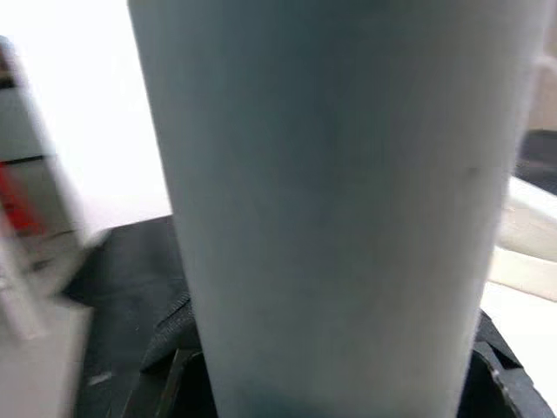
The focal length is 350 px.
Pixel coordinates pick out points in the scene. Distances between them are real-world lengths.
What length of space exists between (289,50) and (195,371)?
55 millimetres

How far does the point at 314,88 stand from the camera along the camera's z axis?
41mm

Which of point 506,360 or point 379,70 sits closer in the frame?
point 379,70

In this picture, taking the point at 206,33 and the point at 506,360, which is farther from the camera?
the point at 506,360

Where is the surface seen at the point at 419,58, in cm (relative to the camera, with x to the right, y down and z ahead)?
(1.6, -1.7, 4.0)

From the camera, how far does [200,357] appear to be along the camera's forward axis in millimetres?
62

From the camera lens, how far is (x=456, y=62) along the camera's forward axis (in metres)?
0.041

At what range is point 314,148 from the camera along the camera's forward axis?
43 millimetres

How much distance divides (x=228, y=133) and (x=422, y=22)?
0.026 meters

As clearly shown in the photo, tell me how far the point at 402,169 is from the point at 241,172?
21mm

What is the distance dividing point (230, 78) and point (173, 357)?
0.049 meters

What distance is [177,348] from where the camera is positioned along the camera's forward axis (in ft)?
0.209

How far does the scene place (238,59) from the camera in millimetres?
41

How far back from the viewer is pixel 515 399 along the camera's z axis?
0.058m

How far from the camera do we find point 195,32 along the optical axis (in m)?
0.041

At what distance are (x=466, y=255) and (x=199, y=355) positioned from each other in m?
0.047

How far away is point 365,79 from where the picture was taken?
0.040 metres

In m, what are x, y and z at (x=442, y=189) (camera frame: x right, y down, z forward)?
(0.021, -0.002, 0.046)

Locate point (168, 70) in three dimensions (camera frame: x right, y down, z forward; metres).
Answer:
(-0.014, -0.017, 0.045)

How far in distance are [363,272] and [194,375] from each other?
36 millimetres
